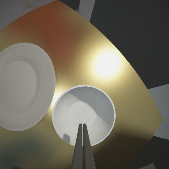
sensor-to-point (44, 89) distance = 175 mm
point (12, 19) depth value = 1165 mm
the plate near (19, 86) distance from lens = 174 mm
camera depth of point (96, 136) = 159 mm
the bowl near (82, 111) camera range = 186 mm
depth reading for point (80, 12) = 1386 mm
point (30, 144) depth = 156 mm
